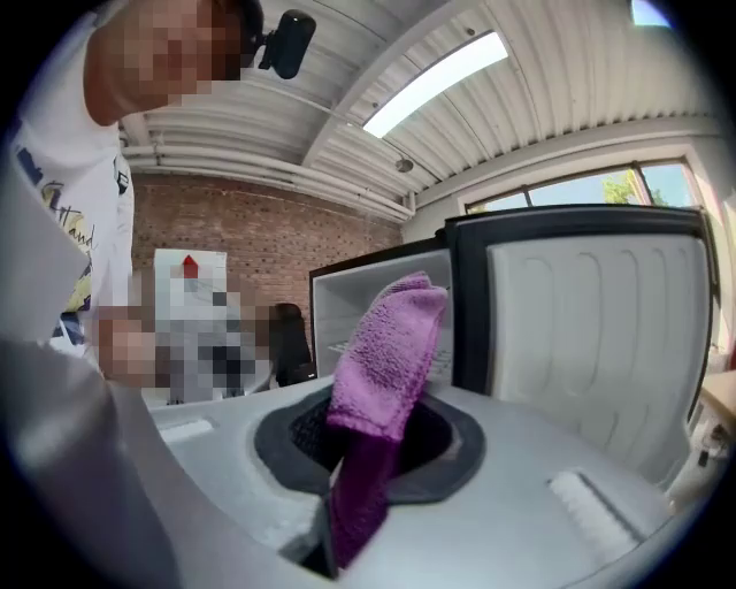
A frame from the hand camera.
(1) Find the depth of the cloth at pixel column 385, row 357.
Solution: It's 81 mm away.
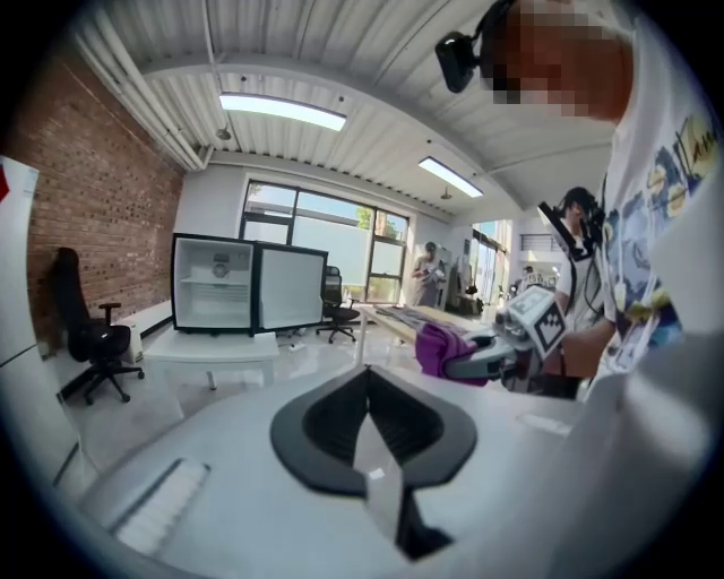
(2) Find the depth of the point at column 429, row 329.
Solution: It's 236 mm away.
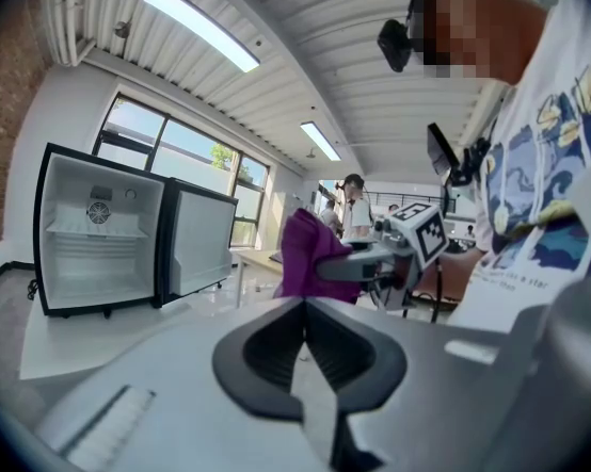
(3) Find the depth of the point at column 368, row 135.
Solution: It's 2216 mm away.
